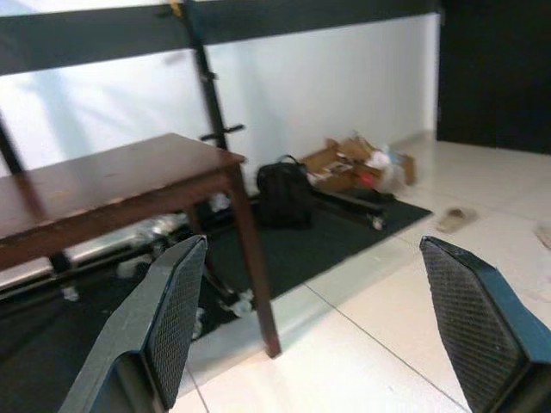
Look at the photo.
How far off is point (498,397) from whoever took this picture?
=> 7.4 cm.
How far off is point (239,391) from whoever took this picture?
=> 97.6 cm.
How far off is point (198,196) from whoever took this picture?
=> 81.7 cm.
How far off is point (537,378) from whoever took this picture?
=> 7.7 cm.
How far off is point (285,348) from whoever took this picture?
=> 108.7 cm.
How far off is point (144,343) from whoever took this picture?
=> 7.2 cm.
